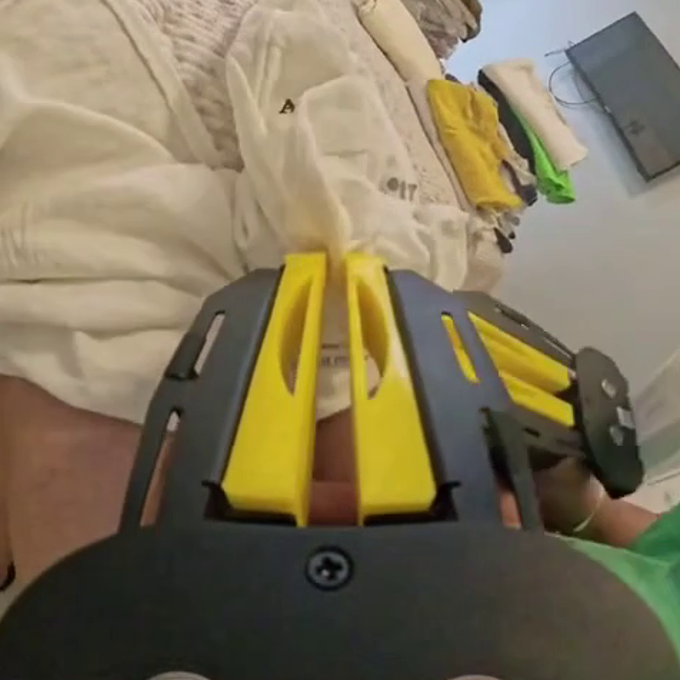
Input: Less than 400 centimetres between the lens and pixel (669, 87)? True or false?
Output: true
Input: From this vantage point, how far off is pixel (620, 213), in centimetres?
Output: about 203.3 centimetres
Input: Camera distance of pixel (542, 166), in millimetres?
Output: about 828 millimetres
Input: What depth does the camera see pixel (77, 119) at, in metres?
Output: about 0.153 metres
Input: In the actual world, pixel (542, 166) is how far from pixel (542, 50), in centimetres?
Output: about 214.3 centimetres
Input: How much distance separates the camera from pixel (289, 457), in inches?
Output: about 2.9 inches
